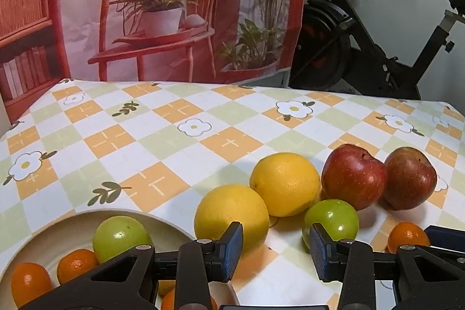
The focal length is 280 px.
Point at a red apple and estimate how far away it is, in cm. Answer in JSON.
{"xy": [355, 178], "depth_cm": 23.4}
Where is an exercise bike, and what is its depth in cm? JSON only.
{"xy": [326, 59], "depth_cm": 131.5}
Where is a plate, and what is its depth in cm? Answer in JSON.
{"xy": [73, 233], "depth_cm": 17.6}
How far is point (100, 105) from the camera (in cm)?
36.6
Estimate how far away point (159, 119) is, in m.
0.35
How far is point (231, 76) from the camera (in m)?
1.09
